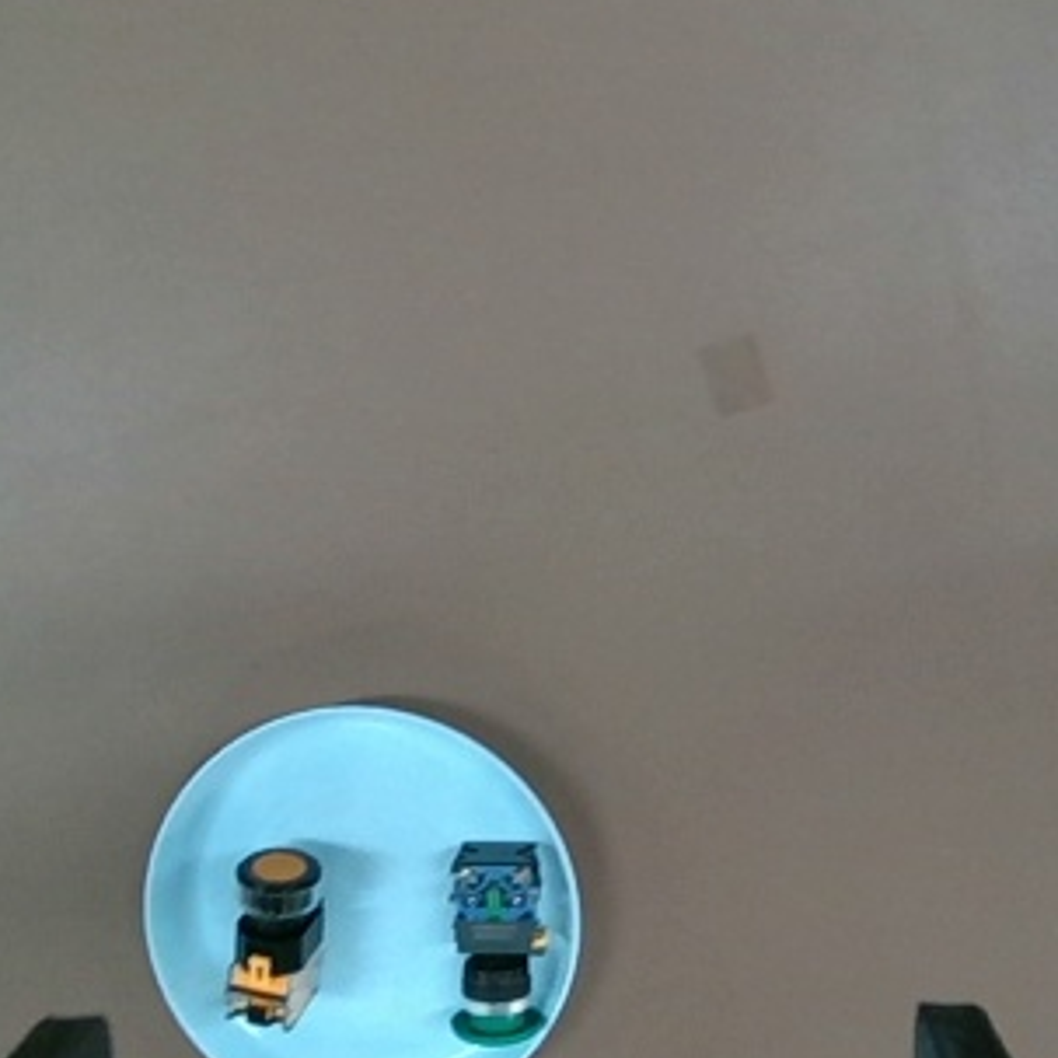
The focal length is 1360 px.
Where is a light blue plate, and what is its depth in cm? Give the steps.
Location: (361, 787)
Edge pixels: (148, 914), (577, 914)
Size in pixels = 577 − 148 = 429 px
Physical size ≈ 18.3 cm
Depth = focal length × physical size ÷ size in pixels = 1360 × 18.3 ÷ 429 = 58.0 cm
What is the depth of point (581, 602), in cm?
56.5
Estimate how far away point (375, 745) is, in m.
0.572
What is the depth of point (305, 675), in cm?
57.4
